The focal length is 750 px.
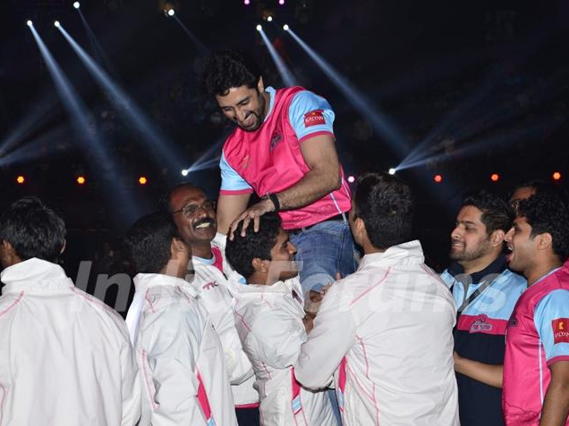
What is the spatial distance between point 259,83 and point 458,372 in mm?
1766

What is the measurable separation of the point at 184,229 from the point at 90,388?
1.42m

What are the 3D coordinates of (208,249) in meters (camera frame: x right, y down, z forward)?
(-0.44, 0.22, 4.42)

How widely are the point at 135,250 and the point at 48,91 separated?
10058 millimetres

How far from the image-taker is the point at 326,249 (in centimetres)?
385

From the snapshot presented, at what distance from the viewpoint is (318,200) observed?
156 inches

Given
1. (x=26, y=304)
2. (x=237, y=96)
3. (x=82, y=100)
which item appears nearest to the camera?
(x=26, y=304)

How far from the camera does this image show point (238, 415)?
4408 millimetres

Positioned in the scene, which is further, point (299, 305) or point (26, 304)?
point (299, 305)

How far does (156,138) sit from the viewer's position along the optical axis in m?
12.5

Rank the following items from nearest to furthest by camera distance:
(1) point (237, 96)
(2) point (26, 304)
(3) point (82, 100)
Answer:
(2) point (26, 304) < (1) point (237, 96) < (3) point (82, 100)

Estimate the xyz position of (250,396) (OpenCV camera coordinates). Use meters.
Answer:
(-0.20, 1.07, 4.38)

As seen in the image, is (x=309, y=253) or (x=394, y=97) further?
(x=394, y=97)

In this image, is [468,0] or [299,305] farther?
[468,0]

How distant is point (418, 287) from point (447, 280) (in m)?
1.08

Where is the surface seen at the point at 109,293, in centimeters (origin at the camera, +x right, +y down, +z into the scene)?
(-236, 109, 1015)

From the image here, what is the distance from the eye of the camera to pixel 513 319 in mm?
3386

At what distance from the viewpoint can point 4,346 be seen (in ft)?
9.48

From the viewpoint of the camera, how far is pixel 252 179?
13.8 feet

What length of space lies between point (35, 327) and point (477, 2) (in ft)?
41.4

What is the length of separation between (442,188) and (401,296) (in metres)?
9.05

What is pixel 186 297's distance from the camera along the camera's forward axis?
3.53m

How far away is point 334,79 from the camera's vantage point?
13.6m
